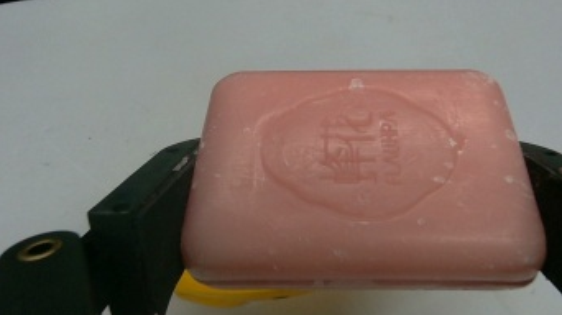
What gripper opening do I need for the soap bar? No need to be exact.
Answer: Maybe 5 centimetres.
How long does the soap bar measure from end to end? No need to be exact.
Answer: Around 7 centimetres long.
